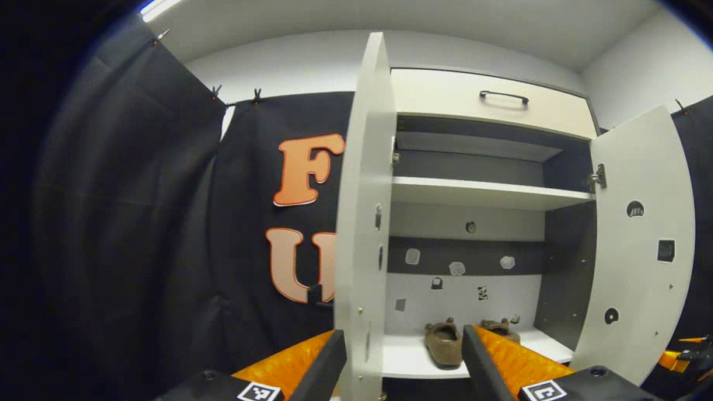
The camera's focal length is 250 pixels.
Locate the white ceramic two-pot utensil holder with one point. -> There isn't a white ceramic two-pot utensil holder in this view.
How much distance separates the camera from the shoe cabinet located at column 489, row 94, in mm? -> ~442 millimetres
